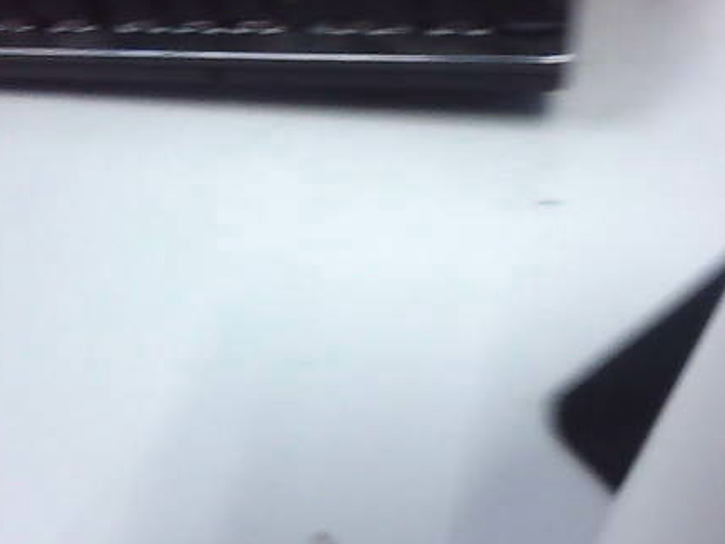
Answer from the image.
As the crow flies, the surface at (298,183) to the surface at (471,447) is 100 millimeters.
With the surface at (369,414) set to zero depth, the surface at (298,183) sits at 50 millimeters.
Of the surface at (452,277) and the surface at (156,174), the more remote from the camera is the surface at (156,174).
The picture puts the surface at (215,355) at a depth of 198 millimeters.
Between the surface at (421,116) and the surface at (471,447), the nearer to the camera turns out to be the surface at (471,447).
The actual distance between the surface at (452,277) and the surface at (215,355) is close to 66 millimeters.
The actual distance between the surface at (369,414) and the surface at (156,174) is close to 112 millimeters.
